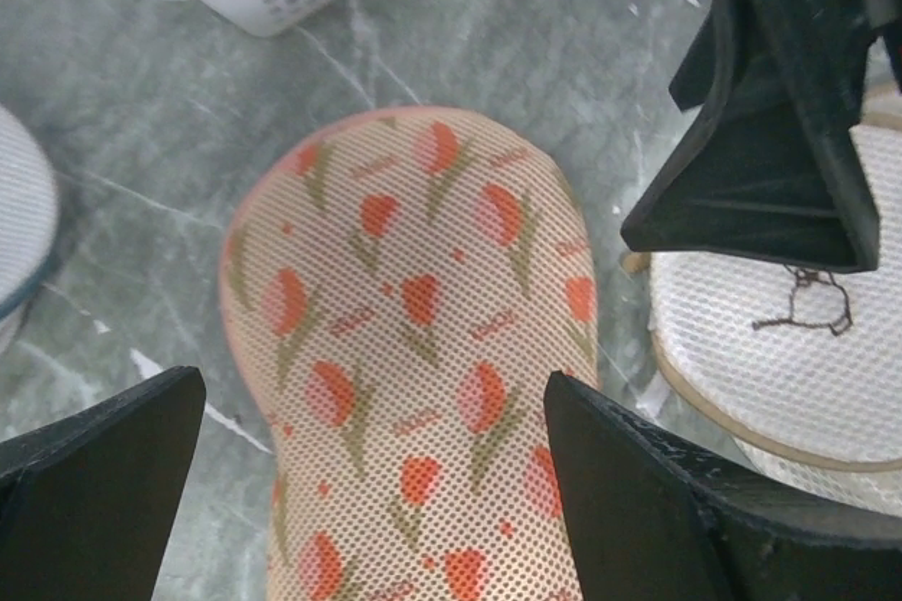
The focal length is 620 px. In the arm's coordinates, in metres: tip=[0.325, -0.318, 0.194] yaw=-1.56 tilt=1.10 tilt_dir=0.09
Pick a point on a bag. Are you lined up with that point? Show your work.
Bag: pixel (408, 336)
Going straight down, the gripper lands at: (427, 410)
Gap right in the image ≈ -0.010 m
Gap up in the image ≈ 0.034 m
Image right, in the arm's axes = (cos(yaw), sin(yaw)) = (cos(-1.56), sin(-1.56)) = (0.011, -1.000)
Image up, in the arm's axes = (-sin(yaw), cos(yaw)) = (1.000, 0.011)
Move = gap right × image right + gap up × image up = -0.010 × (0.011, -1.000) + 0.034 × (1.000, 0.011) = (0.034, 0.010) m
Target = tip + move = (0.325, -0.318) + (0.034, 0.010) = (0.359, -0.308) m
Length of the move = √(0.034² + 0.010²) = 0.035 m
Lined up (within 0.02 m)? 0.035 ≥ 0.02, so no
